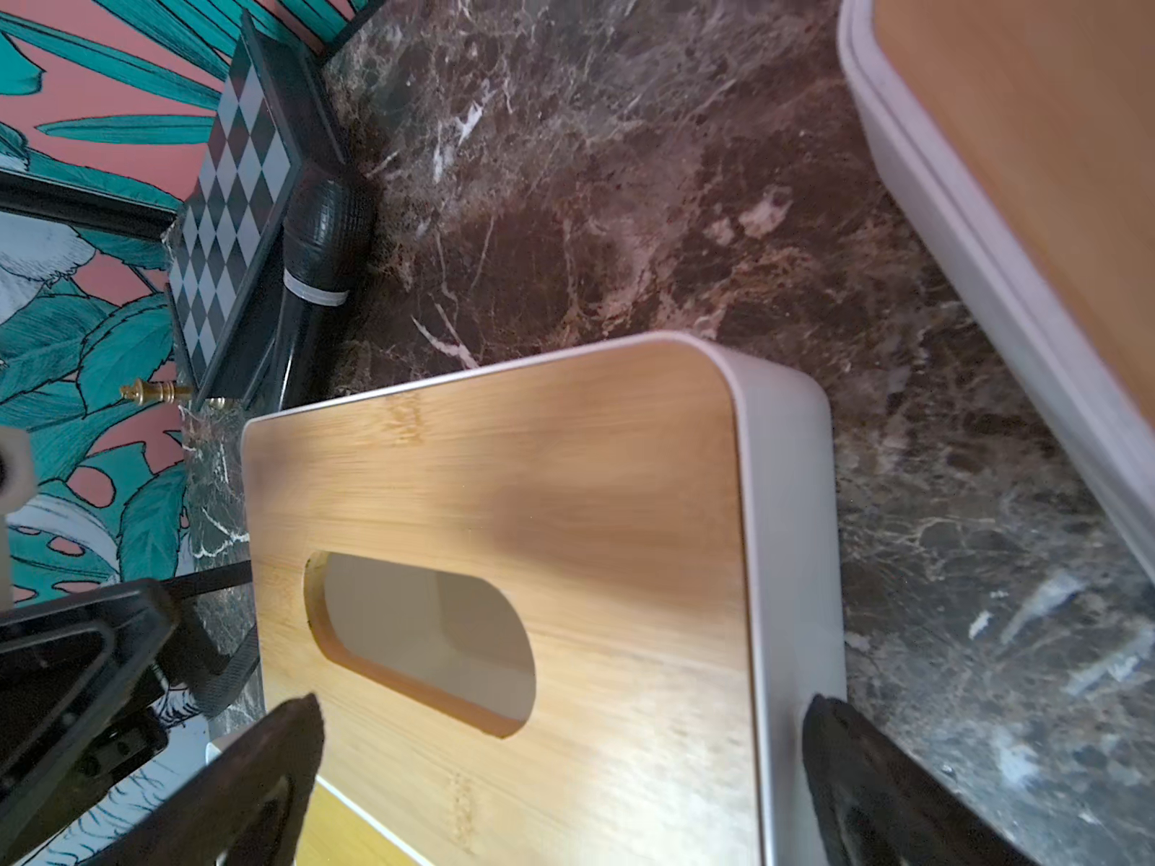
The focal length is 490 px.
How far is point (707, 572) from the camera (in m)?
0.087
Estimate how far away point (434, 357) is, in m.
0.271
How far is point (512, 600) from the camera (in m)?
0.115
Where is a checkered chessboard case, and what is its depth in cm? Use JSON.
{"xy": [276, 128], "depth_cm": 28.6}
